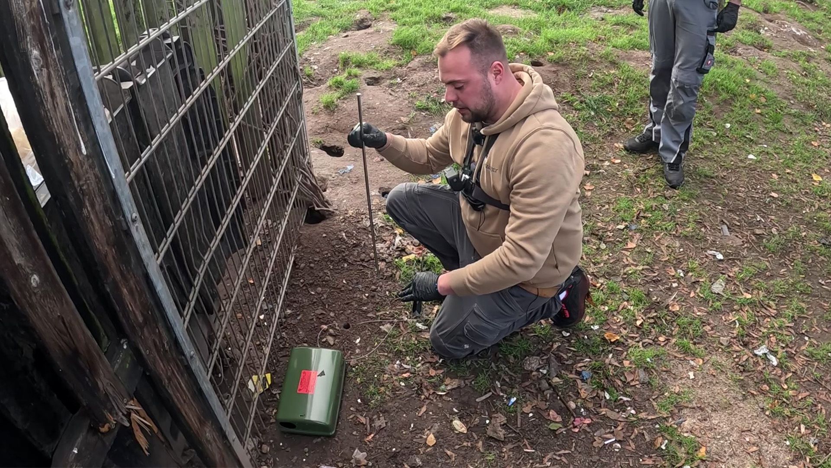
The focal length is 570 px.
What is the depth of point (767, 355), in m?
3.43
